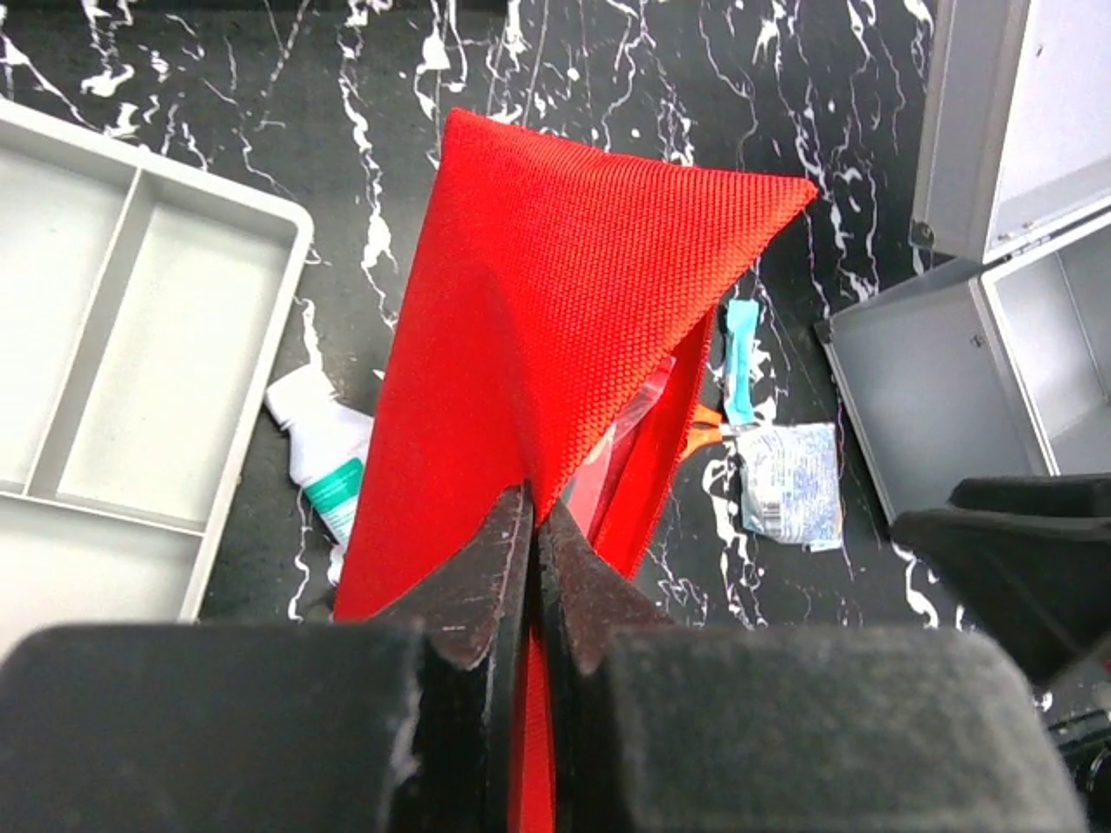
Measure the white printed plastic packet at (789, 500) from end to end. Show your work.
True size ~ 7.1 cm
Opposite edges: (784, 427), (792, 543)
Size in pixels = sqrt((792 - 784)**2 + (543 - 427)**2) = 116 px
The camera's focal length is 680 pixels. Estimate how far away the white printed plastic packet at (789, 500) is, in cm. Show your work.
Depth = focal length * true size / size in pixels = 680 * 7.1 / 116 = 41.6 cm
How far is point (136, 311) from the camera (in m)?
0.303
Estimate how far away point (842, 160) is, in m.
0.453
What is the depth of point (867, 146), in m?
0.462
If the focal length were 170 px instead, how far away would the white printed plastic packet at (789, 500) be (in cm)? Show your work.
Depth = focal length * true size / size in pixels = 170 * 7.1 / 116 = 10.4 cm
